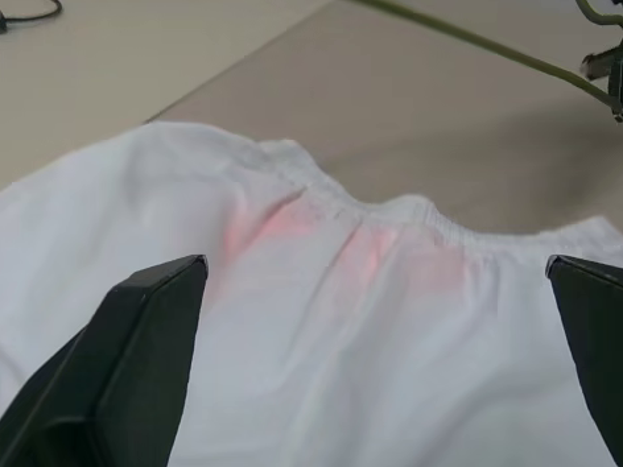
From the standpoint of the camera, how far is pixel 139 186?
27.4 cm

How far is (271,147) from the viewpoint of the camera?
1.064 feet

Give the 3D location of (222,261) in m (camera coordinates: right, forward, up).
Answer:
(-0.043, 0.251, -0.014)

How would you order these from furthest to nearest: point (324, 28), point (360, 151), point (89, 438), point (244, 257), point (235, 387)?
point (324, 28), point (360, 151), point (244, 257), point (235, 387), point (89, 438)

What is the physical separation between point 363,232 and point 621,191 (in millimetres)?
201

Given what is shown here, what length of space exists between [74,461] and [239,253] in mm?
198

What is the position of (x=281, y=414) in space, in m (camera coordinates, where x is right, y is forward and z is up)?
(-0.011, 0.193, -0.068)

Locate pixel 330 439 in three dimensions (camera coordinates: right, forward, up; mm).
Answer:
(7, 187, -75)

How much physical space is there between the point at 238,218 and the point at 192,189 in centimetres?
3.1

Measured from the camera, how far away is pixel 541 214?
1.060 feet

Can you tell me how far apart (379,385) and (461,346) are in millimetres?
46

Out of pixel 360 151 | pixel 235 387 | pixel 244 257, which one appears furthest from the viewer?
pixel 360 151

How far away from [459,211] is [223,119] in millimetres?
184

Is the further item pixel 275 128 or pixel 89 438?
pixel 275 128

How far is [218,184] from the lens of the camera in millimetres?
294

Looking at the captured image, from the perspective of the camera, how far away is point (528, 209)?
32.7 centimetres

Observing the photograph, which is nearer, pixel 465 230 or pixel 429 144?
pixel 465 230

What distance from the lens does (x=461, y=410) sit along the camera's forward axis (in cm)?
20.5

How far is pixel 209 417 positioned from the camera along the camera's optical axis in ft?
0.619

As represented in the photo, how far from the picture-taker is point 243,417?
7.50 inches

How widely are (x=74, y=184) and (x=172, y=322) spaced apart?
0.211m

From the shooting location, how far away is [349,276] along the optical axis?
0.251 metres
